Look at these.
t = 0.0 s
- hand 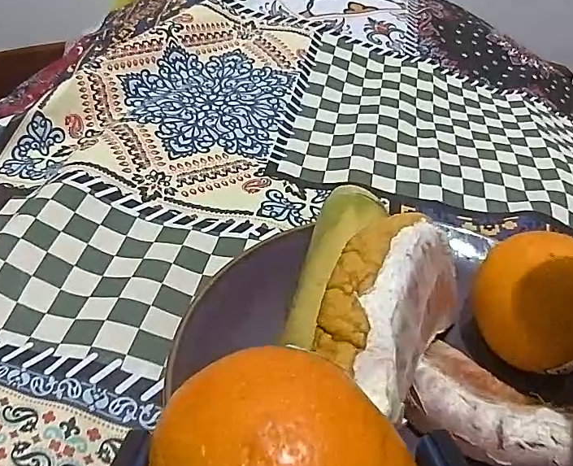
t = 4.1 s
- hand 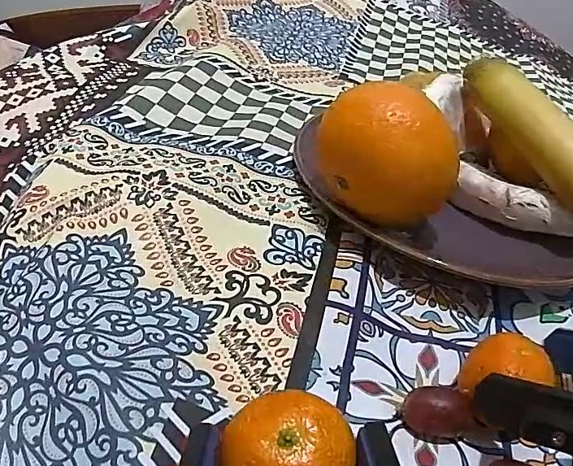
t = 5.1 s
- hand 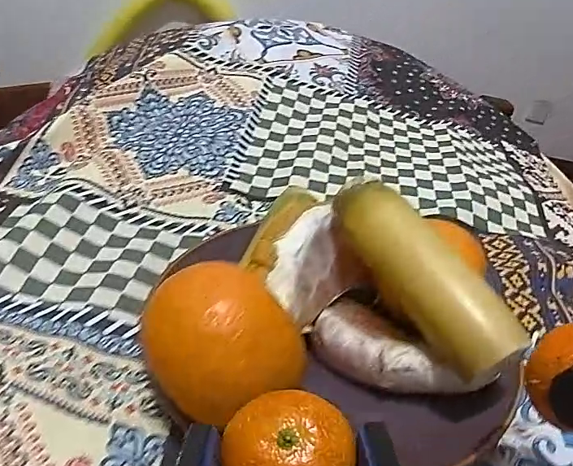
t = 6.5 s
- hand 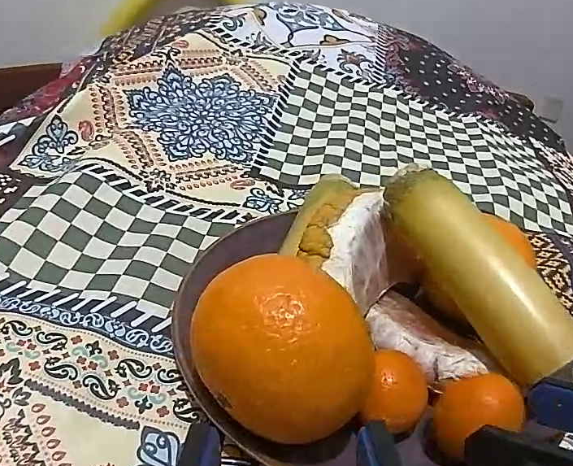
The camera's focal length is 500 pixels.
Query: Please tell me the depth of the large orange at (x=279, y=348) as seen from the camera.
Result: about 14.5 cm
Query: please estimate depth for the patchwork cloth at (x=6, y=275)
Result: about 22.0 cm
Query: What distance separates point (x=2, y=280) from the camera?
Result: about 21.7 cm
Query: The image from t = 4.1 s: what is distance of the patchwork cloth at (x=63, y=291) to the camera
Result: about 17.1 cm
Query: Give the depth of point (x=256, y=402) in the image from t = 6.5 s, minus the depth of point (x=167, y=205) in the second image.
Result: -7.7 cm
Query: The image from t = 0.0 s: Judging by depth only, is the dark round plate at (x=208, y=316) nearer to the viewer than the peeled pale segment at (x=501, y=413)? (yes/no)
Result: no
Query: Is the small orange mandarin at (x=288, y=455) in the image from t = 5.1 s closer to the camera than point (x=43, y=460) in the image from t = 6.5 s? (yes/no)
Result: yes
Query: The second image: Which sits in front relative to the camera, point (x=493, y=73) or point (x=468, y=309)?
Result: point (x=468, y=309)
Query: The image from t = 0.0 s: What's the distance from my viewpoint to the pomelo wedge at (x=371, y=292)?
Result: about 14.7 cm
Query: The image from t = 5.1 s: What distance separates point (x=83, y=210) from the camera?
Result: about 31.0 cm
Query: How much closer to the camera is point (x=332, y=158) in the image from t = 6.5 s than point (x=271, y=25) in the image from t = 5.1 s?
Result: 20.4 cm
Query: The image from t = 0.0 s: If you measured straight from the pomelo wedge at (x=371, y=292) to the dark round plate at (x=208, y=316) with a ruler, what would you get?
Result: about 7.1 cm
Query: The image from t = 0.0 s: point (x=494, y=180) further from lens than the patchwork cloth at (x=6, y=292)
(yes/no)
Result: yes
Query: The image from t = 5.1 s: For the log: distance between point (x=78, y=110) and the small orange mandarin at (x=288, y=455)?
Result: about 37.7 cm
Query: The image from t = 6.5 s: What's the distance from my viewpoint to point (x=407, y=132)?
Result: about 44.5 cm
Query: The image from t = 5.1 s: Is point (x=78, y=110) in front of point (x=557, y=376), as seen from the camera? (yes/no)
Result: no
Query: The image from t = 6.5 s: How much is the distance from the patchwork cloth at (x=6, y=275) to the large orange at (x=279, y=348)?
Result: about 15.6 cm
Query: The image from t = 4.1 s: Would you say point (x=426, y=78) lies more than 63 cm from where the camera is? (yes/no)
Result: no
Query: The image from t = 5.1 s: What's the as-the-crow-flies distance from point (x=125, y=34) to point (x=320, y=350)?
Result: about 129.6 cm
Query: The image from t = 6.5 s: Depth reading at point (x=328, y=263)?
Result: about 19.4 cm
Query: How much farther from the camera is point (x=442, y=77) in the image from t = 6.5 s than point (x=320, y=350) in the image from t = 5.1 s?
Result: 31.5 cm
